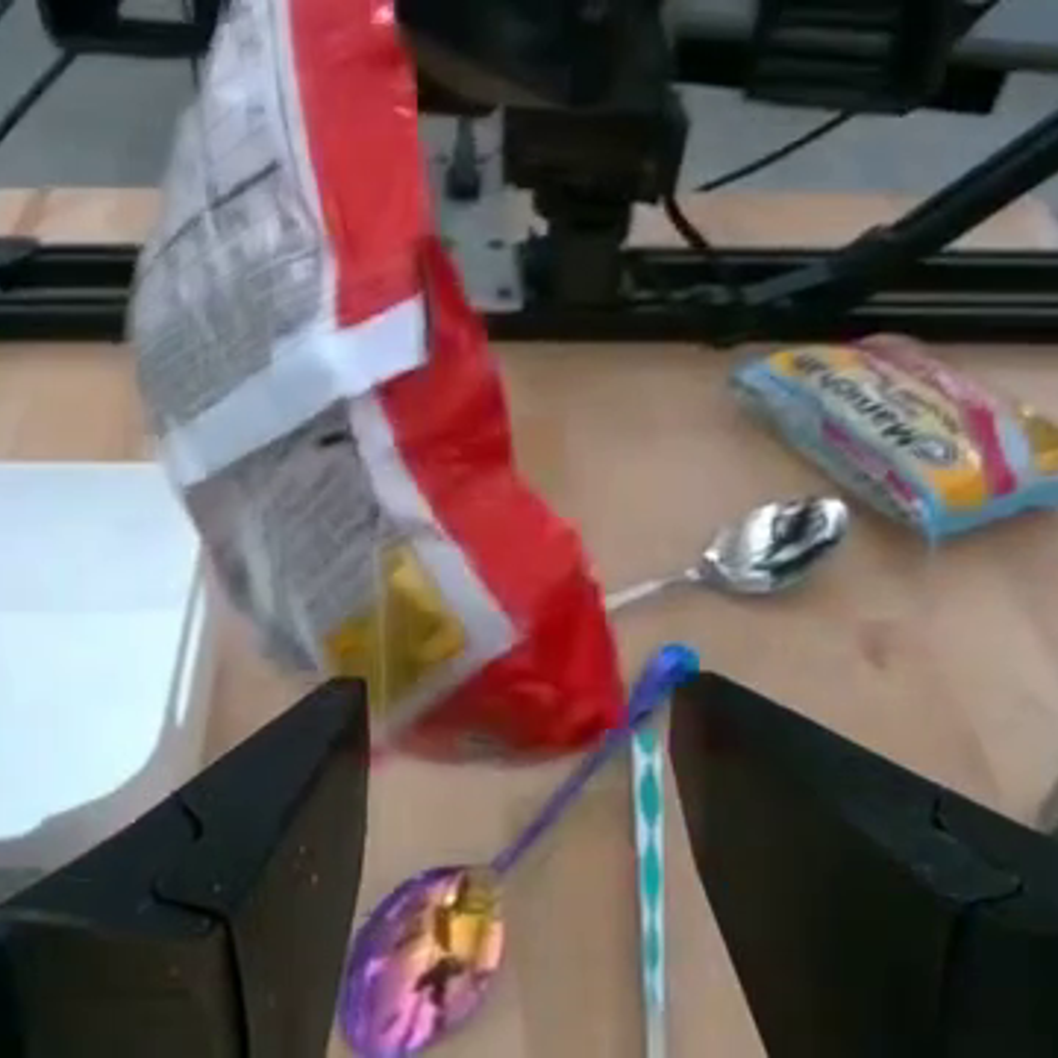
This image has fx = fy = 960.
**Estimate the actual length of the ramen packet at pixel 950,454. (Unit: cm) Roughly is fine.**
14 cm

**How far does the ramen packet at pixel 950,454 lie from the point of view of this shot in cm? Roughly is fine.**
42 cm

